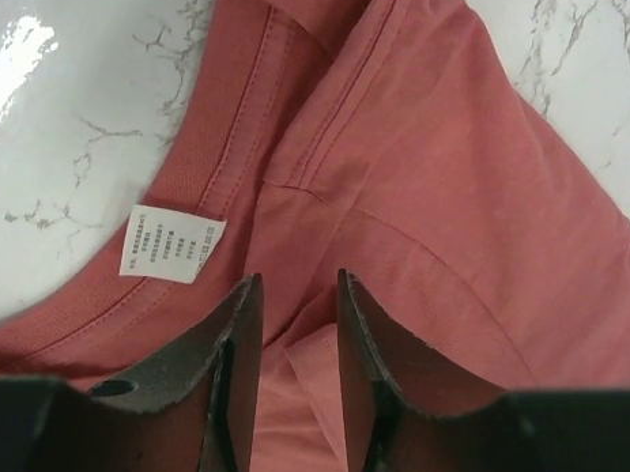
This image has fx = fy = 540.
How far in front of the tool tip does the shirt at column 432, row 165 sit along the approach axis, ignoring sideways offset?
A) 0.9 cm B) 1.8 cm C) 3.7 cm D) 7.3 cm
D)
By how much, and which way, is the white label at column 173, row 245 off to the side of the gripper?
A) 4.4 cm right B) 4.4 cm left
B)
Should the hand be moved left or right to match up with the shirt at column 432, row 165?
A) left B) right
B)
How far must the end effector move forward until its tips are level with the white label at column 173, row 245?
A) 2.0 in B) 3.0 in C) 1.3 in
C)
